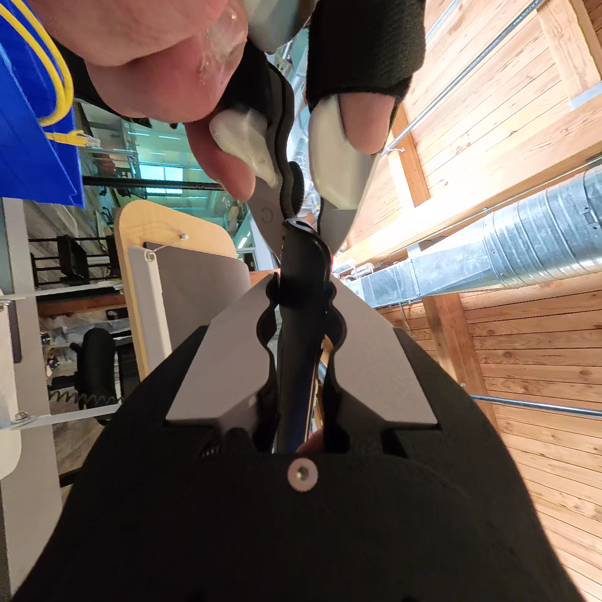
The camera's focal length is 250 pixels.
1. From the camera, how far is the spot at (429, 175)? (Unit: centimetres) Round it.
About 260 centimetres
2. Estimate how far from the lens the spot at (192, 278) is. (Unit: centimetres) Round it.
About 36 centimetres
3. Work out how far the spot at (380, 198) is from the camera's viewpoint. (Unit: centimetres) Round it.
About 320 centimetres
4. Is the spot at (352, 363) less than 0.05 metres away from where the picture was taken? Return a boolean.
False
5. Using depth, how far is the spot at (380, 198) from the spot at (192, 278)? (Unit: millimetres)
About 3317 millimetres
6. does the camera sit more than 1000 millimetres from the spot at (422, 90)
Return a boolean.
True
